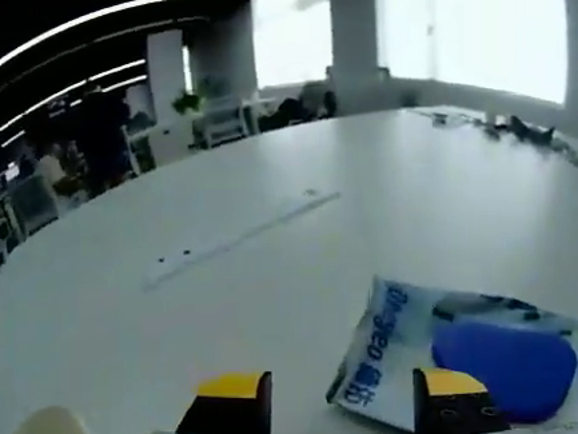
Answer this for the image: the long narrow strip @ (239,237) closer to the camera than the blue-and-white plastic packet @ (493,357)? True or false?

False.

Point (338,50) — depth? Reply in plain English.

Roughly 268.1cm from the viewpoint.

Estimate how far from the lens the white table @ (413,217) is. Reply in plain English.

Maybe 32.0cm.

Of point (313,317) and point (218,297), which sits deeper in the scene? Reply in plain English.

Point (218,297) is further away.

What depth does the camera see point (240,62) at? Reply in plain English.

Somewhere near 421.4cm.

